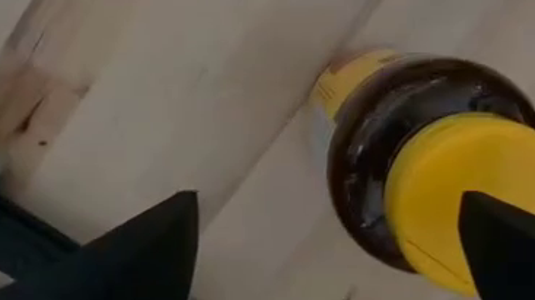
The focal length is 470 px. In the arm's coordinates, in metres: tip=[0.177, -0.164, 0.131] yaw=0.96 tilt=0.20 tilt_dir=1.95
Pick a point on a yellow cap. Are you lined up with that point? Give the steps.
Yellow cap: pixel (443, 181)
Where the gripper would land: (284, 119)
Offset right in the image: about 0.029 m
Offset up in the image: about 0.004 m
Image right, in the arm's axes = (cos(yaw), sin(yaw)) = (cos(0.96), sin(0.96)) = (0.574, 0.819)
Image up, in the arm's axes = (-sin(yaw), cos(yaw)) = (-0.819, 0.574)
Move = offset right * image right + offset up * image up = 0.029 * (0.574, 0.819) + 0.004 * (-0.819, 0.574) = (0.013, 0.026) m
Goal = tip + move = (0.177, -0.164) + (0.013, 0.026) = (0.190, -0.138) m
Distance to move = sqrt(0.013^2 + 0.026^2) = 0.029 m
Lined up (within 0.02 m)? 0.029 >= 0.02, so no
